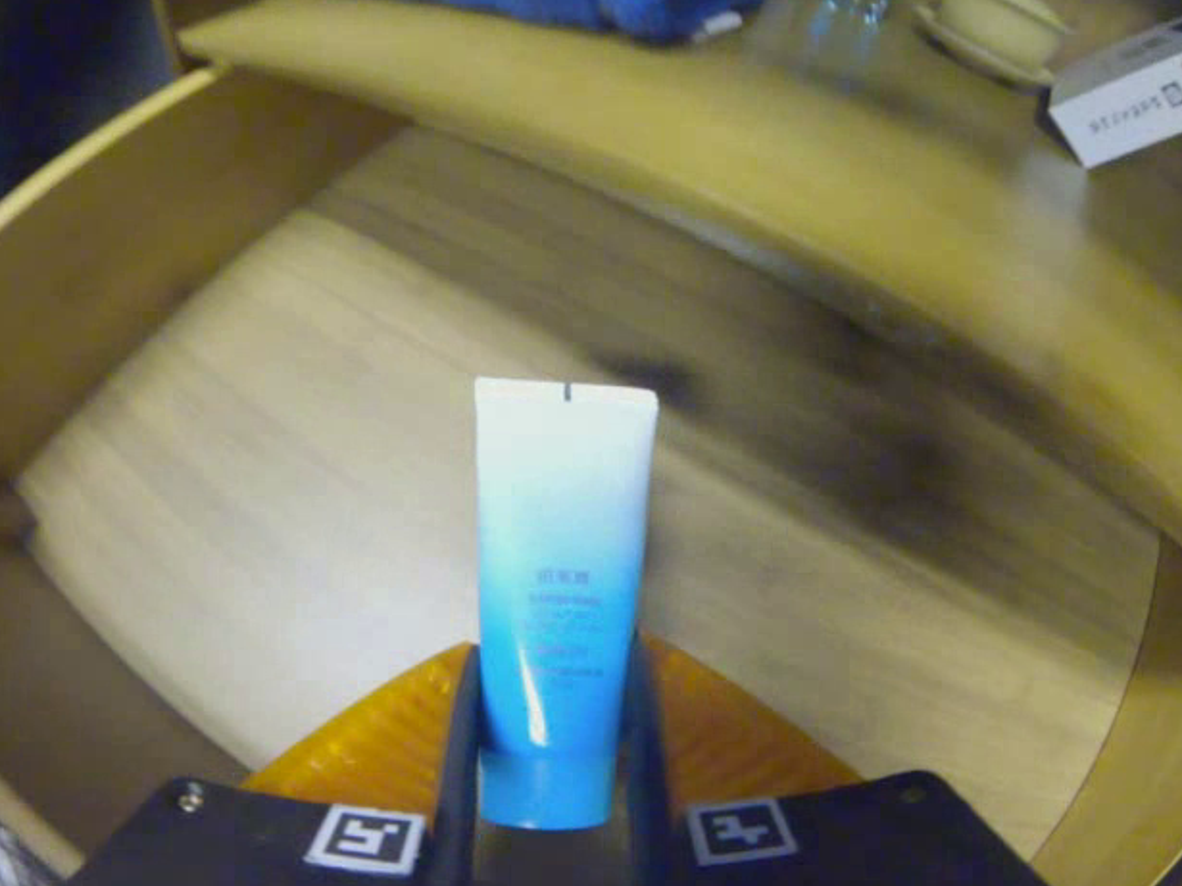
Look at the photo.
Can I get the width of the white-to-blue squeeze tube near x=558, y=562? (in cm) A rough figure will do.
Probably around 3 cm.
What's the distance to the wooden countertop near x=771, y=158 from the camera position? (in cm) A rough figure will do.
13 cm from the camera.
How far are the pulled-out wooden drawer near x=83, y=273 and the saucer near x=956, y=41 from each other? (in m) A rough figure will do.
Close to 0.40 m.
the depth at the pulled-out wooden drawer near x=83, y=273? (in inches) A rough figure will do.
The camera is 7 in from the pulled-out wooden drawer near x=83, y=273.
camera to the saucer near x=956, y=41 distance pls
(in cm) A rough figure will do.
Close to 20 cm.
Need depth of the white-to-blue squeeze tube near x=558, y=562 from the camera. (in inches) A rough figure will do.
Its depth is about 5 in.
